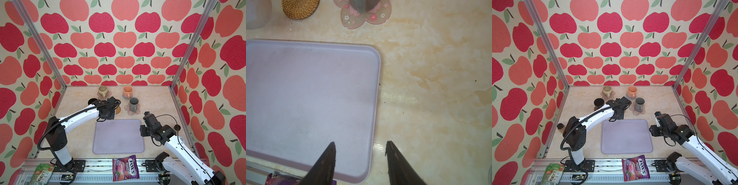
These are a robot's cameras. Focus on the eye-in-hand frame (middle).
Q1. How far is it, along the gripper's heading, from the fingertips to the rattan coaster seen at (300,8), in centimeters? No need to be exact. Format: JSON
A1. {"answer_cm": 26}

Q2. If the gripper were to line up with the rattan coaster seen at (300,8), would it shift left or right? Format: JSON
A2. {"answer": "left"}

